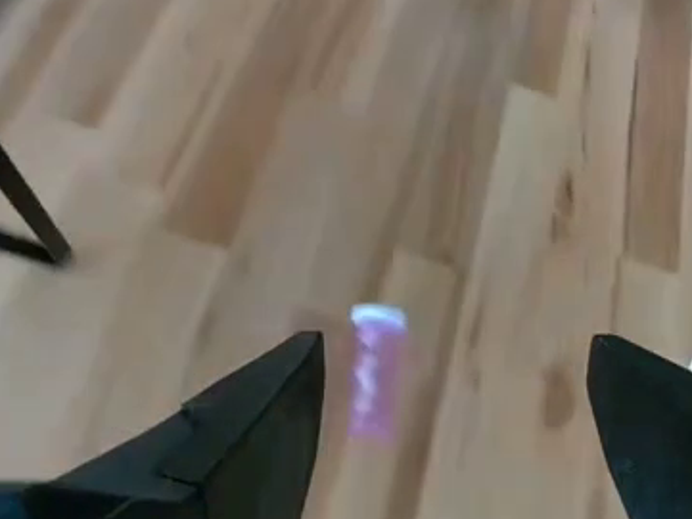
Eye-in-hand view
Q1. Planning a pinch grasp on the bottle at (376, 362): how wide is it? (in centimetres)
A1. 2.6 centimetres

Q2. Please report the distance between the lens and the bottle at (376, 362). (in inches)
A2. 12.8 inches

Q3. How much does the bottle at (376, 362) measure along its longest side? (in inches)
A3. 2.7 inches

